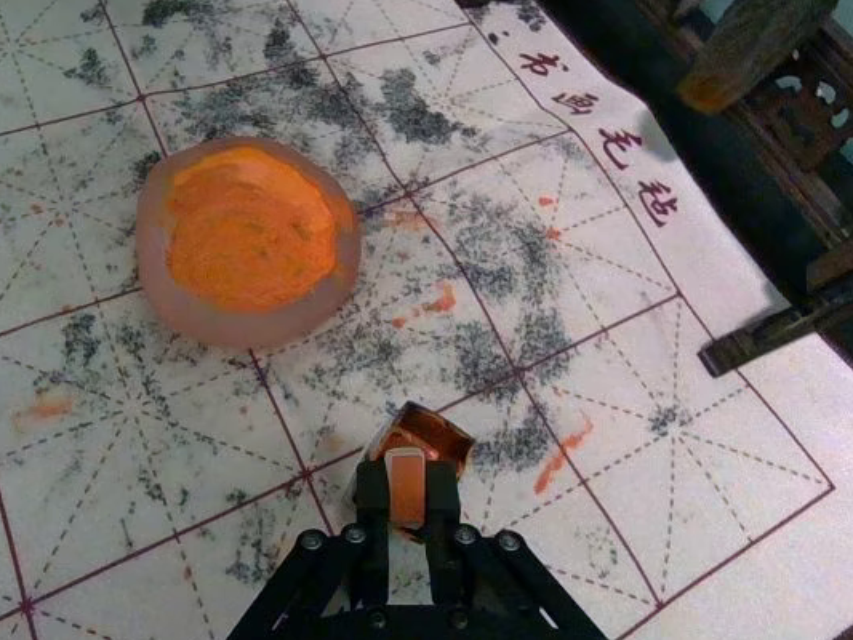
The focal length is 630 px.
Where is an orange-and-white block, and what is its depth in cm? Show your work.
Position in the image: (407, 485)
Edge pixels: (405, 447), (405, 530)
Size in pixels = 530 - 447 = 83 px
Actual size: about 1.9 cm
Depth = focal length * actual size / size in pixels = 630 * 1.9 / 83 = 14.4 cm
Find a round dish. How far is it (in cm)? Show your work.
Position in the image: (247, 328)
Edge pixels: (136, 244), (360, 244)
Size in pixels = 360 - 136 = 224 px
Actual size: about 9.2 cm
Depth = focal length * actual size / size in pixels = 630 * 9.2 / 224 = 25.9 cm
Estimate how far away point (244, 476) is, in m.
0.231
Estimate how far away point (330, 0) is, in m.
0.364
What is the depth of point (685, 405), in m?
0.271
